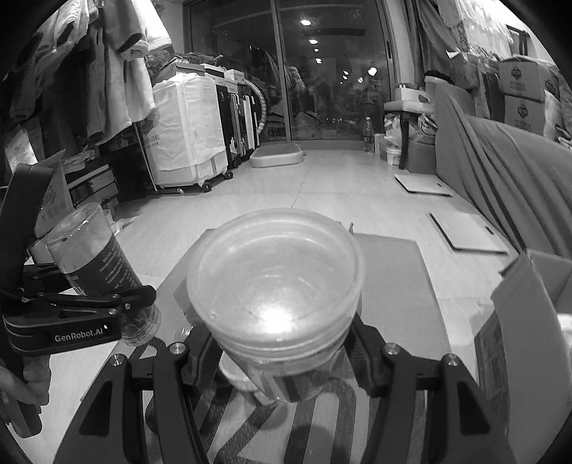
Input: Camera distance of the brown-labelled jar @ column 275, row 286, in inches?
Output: 2.5 inches
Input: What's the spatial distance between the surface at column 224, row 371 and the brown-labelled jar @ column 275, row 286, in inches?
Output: 7.1 inches
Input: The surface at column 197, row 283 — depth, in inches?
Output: 2.6 inches
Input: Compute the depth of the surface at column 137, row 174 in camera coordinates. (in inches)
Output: 47.4 inches
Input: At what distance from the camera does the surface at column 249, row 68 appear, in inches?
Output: 78.2 inches
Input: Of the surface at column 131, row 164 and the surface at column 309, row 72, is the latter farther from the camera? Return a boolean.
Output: true
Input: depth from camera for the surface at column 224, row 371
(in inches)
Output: 7.5 inches
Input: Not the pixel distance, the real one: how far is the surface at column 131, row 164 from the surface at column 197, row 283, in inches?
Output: 63.5 inches
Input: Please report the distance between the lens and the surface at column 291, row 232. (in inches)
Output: 3.1 inches
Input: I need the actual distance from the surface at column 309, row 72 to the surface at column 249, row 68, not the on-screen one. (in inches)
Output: 31.1 inches
